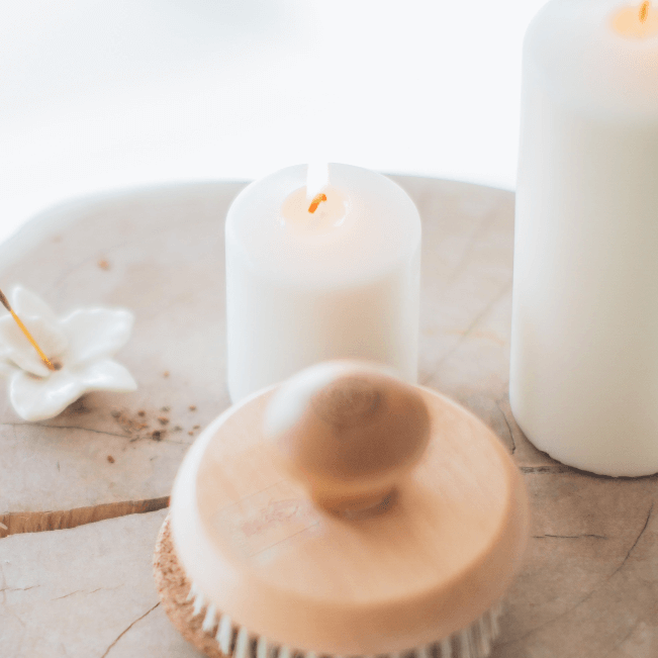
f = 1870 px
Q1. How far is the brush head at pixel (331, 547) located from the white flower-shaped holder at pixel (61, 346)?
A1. 6.7 in.

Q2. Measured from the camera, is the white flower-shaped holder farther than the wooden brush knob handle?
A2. Yes.

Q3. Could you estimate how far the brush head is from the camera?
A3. 20.7 in.

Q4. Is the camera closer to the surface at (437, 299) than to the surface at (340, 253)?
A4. No.

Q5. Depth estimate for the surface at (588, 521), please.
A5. 23.7 in.

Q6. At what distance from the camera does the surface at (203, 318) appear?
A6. 27.6 in.

